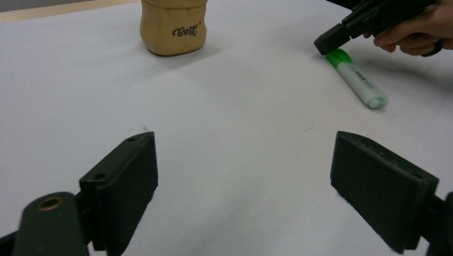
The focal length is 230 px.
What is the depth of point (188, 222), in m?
0.155
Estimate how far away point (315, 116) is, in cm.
24.7
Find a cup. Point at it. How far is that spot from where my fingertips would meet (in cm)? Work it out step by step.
Where the fingertips would meet: at (246, 143), depth ~ 11.4 cm
Cup: at (174, 27), depth ~ 26.6 cm
Forward = object depth - fingertip depth = 26.6 - 11.4 = 15.2 cm
Right of the fingertips ~ -6.9 cm
Down from the fingertips ~ -12.4 cm
Total distance = sqrt(forward**2 + right**2 + down**2) = sqrt(15.2**2 + (-6.9)**2 + (-12.4)**2) = 20.8 cm
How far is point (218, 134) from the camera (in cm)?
21.2
